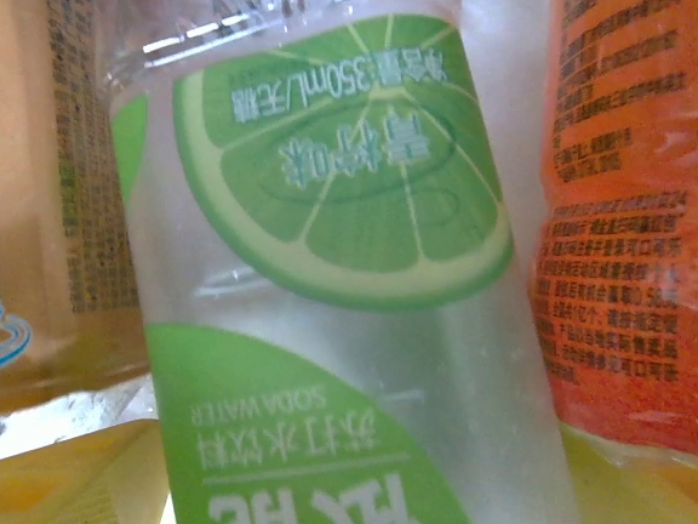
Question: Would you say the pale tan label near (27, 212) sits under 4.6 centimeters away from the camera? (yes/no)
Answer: No.

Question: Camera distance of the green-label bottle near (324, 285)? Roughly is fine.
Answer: ~6 centimeters.

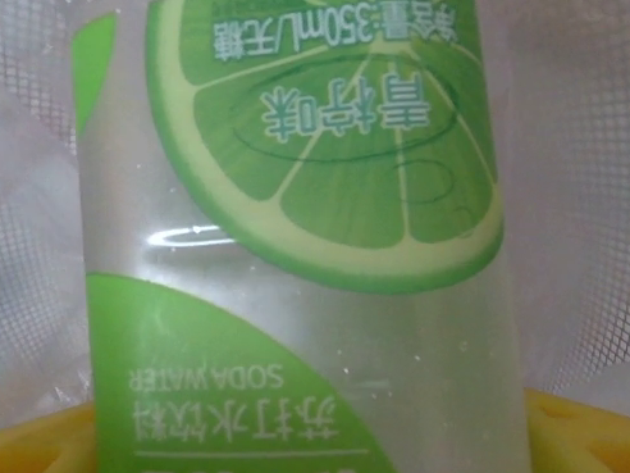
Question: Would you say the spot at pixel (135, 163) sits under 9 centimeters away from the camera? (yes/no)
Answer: Yes.

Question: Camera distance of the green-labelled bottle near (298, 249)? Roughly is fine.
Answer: ~6 centimeters.

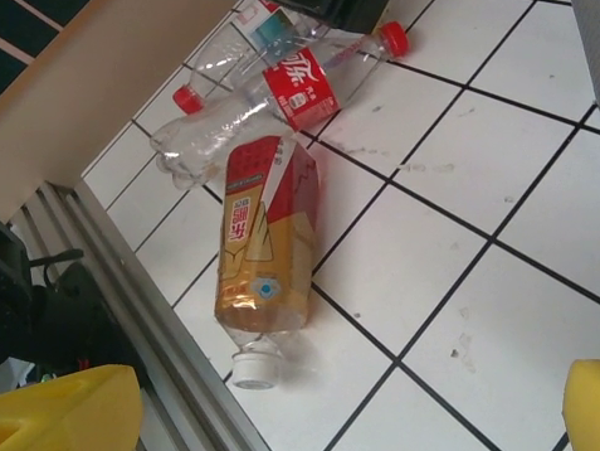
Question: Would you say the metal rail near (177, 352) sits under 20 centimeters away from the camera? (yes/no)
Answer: No.

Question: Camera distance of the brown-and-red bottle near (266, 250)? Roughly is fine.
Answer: ~34 centimeters.

